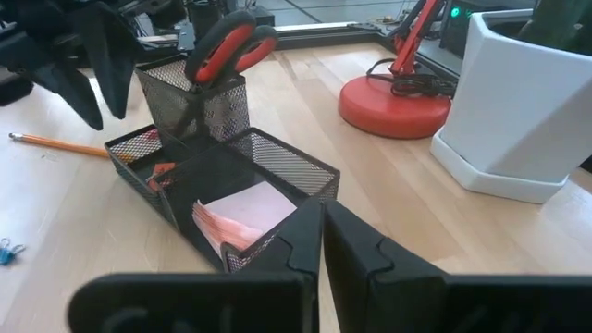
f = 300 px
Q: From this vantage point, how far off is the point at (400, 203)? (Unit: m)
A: About 0.281 m.
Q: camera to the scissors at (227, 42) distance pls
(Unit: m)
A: About 0.206 m.
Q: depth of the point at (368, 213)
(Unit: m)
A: About 0.271 m.
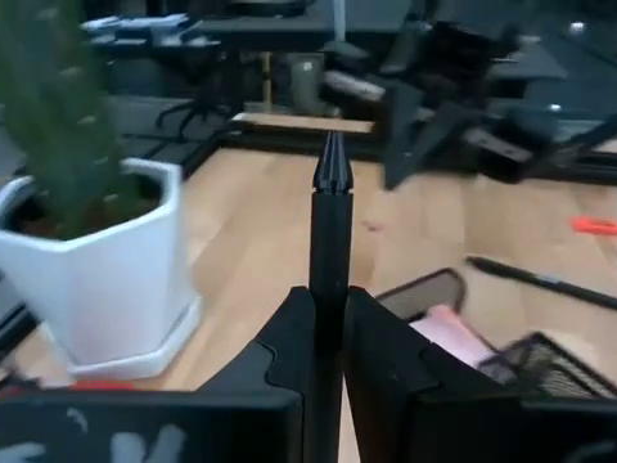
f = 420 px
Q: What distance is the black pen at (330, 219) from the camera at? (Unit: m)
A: About 0.095 m.
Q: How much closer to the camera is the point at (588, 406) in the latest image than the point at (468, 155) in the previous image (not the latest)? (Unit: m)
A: 0.256 m.
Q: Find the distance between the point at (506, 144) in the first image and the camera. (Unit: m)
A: About 0.256 m.
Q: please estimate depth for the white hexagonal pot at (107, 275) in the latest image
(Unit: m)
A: About 0.264 m.
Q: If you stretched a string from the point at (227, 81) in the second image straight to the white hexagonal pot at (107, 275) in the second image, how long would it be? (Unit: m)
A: About 2.714 m.
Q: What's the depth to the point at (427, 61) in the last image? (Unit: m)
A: About 0.333 m.
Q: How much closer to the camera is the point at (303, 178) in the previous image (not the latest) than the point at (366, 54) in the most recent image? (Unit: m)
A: 0.071 m.
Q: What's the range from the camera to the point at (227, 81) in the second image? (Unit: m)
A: About 2.743 m.
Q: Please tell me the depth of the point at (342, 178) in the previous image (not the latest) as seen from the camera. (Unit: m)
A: About 0.307 m.
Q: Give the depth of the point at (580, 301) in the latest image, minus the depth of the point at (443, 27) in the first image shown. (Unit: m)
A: -2.873 m.
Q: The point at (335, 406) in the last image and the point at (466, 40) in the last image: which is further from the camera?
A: The point at (466, 40) in the last image.
